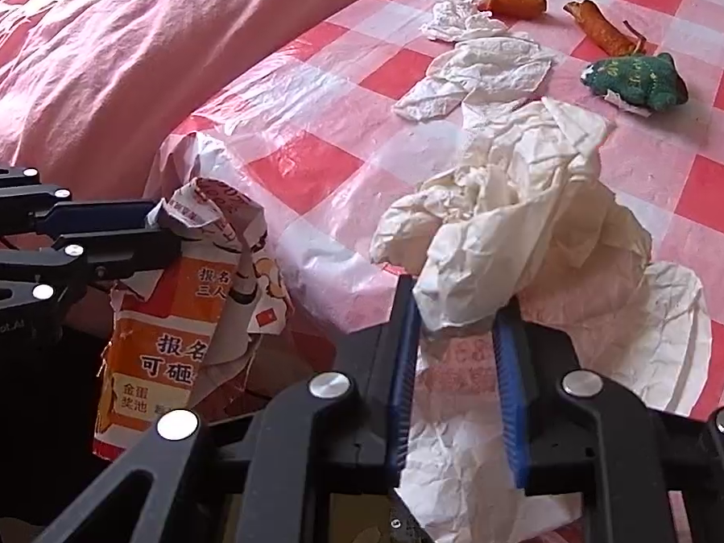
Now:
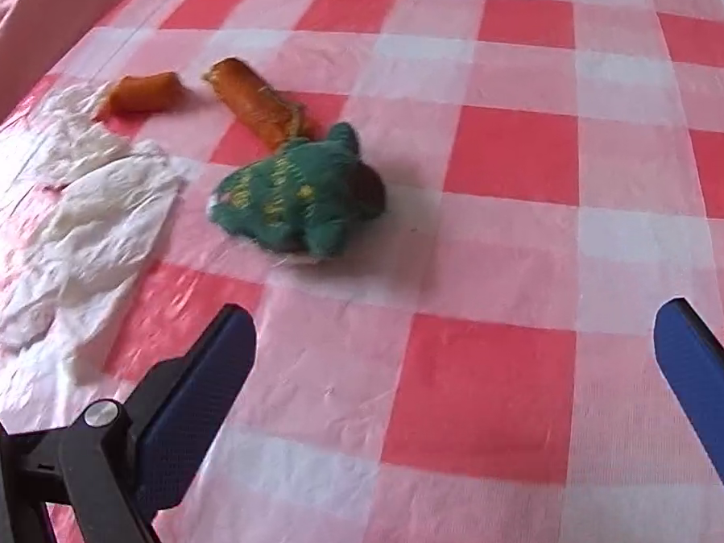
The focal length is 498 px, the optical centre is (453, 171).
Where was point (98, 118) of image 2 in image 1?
[481, 9]
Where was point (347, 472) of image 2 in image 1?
[656, 213]
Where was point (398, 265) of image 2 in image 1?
[688, 132]
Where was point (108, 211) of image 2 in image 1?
[501, 62]
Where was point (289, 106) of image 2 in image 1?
[634, 36]
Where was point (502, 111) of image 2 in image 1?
out of view
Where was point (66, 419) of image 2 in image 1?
[462, 162]
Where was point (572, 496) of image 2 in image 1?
out of view
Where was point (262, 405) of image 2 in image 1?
[611, 174]
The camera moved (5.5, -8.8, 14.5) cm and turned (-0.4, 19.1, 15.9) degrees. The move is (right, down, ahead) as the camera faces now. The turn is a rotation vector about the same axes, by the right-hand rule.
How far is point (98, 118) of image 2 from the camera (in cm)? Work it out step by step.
Match in image 1: (481, 9)
Lens distortion: too large to triangulate
Depth by eye ≈ 22.8 cm
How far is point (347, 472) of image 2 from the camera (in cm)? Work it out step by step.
Match in image 1: (656, 213)
Lens distortion: too large to triangulate
Depth by eye ≈ 12.6 cm
